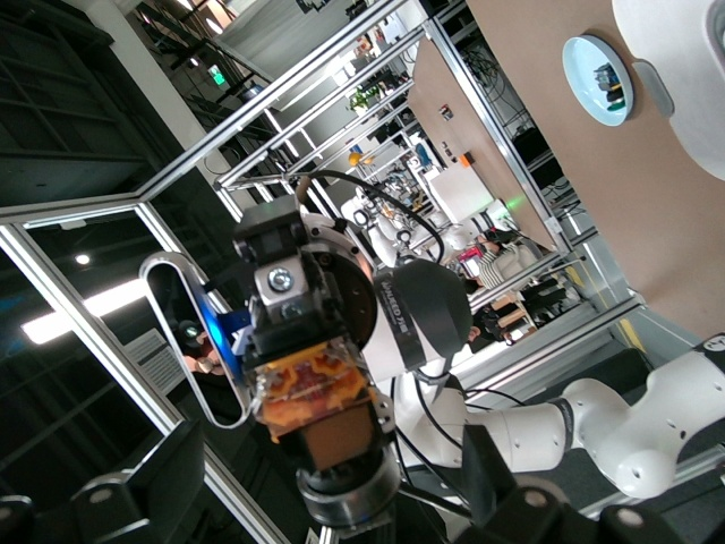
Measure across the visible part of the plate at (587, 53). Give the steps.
Physical size ≈ 17.4 cm
Edges: (577, 36), (620, 122)
Apparent size = √((620 − 577)² + (122 − 36)²) = 96 px
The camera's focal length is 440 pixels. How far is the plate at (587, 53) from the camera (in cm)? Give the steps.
Distance = focal length × physical size ÷ apparent size = 440 × 17.4 ÷ 96 = 79.7 cm
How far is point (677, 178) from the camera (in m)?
0.785
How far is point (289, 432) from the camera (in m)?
0.143
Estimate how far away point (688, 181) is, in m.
0.766
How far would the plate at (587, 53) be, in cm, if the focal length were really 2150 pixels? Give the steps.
Distance = focal length × physical size ÷ apparent size = 2150 × 17.4 ÷ 96 = 389.7 cm
